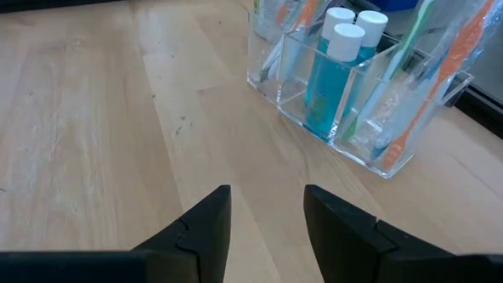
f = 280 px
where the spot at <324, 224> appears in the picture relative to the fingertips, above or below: Below
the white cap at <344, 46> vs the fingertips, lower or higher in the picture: Higher
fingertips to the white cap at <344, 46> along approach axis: 11.7 centimetres
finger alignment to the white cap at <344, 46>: Right: 6.4 centimetres, up: 5.5 centimetres
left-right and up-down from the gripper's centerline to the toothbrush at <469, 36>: Right: 13.3 centimetres, up: 6.1 centimetres
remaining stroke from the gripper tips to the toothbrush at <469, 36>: 9.0 centimetres
